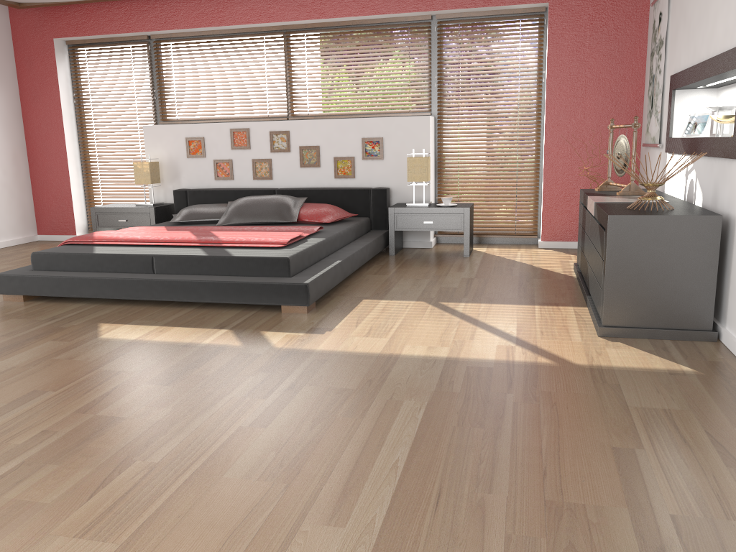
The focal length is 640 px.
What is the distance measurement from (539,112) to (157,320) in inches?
153

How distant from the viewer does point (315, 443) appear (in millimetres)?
2112

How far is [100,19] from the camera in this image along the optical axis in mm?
6383

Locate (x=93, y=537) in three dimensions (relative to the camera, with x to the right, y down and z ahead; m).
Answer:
(-0.70, 0.67, 1.63)

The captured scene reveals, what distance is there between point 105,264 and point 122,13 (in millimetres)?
3404

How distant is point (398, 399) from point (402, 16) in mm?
4427

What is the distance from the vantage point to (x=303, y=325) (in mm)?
3492

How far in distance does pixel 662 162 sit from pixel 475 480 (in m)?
3.56

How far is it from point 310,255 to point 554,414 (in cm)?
227

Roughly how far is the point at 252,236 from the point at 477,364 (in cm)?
215

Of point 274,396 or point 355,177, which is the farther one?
point 355,177

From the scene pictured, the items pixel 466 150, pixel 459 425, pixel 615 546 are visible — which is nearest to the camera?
pixel 615 546

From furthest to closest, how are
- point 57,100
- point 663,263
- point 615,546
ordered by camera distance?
point 57,100 → point 663,263 → point 615,546

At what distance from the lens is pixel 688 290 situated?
3052mm

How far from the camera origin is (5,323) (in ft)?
12.1

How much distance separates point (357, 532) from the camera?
5.33 feet

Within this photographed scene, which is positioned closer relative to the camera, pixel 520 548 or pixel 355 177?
pixel 520 548

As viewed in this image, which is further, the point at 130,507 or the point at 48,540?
the point at 130,507

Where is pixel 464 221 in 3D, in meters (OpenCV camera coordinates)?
(0.82, -0.47, 5.39)

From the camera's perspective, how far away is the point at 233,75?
6420mm

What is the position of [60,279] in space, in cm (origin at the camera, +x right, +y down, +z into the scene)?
(-197, 2, 408)

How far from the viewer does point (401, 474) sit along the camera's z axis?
191 centimetres

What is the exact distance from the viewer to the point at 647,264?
3.07 m
